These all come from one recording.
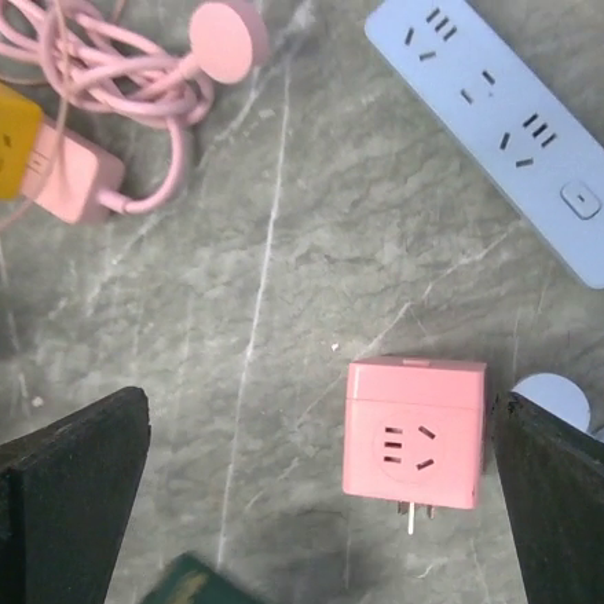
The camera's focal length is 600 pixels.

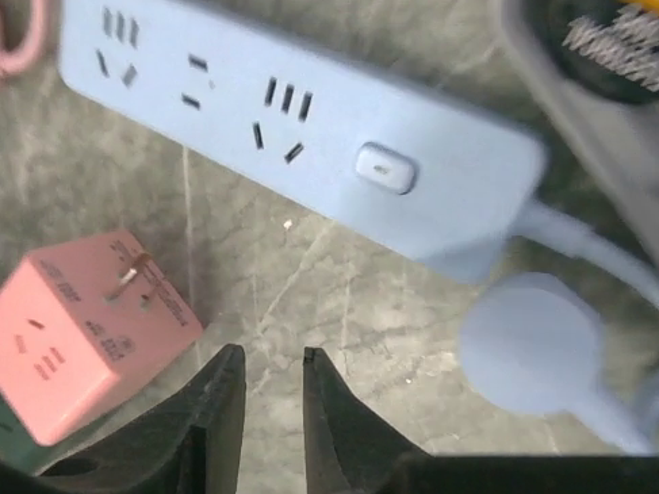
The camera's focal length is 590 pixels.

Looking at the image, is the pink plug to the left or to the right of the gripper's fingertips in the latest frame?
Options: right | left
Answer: left
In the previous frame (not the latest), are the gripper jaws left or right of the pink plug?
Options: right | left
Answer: left
